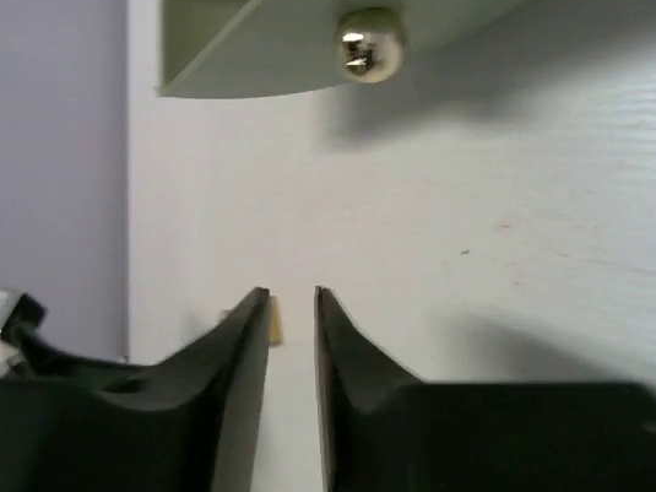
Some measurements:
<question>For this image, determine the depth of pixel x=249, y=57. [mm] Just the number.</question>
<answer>172</answer>
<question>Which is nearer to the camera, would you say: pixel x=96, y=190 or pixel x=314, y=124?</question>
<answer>pixel x=314, y=124</answer>
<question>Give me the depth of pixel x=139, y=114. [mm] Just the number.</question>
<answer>673</answer>
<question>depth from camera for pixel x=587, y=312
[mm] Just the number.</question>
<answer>154</answer>
